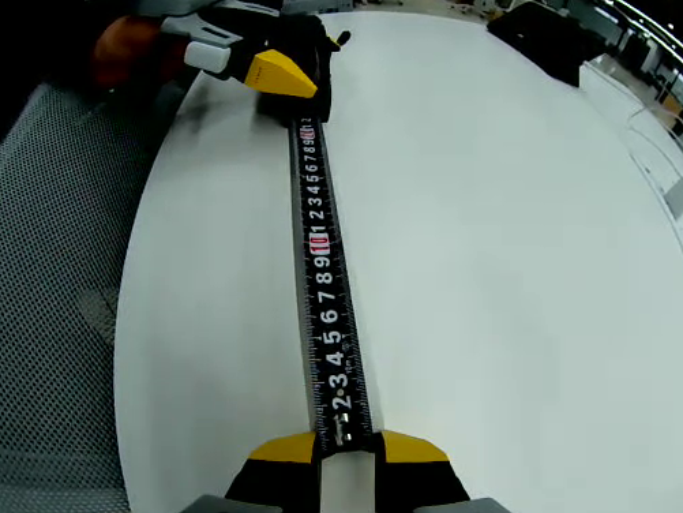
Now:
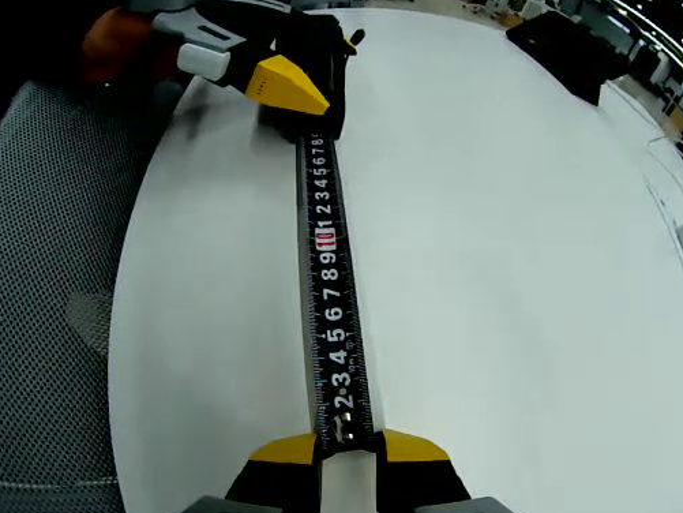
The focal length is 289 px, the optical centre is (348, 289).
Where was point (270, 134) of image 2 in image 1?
[267, 123]
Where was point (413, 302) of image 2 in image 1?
[402, 261]
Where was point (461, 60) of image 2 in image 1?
[445, 55]
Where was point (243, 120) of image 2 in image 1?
[242, 113]
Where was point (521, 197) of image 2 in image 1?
[503, 170]
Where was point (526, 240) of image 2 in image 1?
[510, 207]
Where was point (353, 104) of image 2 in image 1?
[341, 95]
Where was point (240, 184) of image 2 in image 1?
[240, 170]
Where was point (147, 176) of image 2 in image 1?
[154, 169]
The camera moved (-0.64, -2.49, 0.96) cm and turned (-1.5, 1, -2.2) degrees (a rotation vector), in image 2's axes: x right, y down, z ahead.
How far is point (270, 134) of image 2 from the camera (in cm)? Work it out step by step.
In image 1: (267, 123)
Lens distortion: too large to triangulate
Depth: about 18.9 cm
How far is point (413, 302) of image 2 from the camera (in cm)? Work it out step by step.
In image 1: (402, 261)
Lens distortion: small
Without the rotation = (402, 261) rotated by (1.5, -1, 2.2) degrees = (398, 255)
Disparity in y = 255 - 302 = -47 px
Pixels from centre = 255 - 289 = -34 px
Depth = (focal length * move down - pixels from centre * move ahead) / disparity = (289 * (-2.49) - (-34) * 0.96) / (-47) = (-719.61 - (-32.64)) / (-47) = -686.97 / (-47) = 14.6 cm
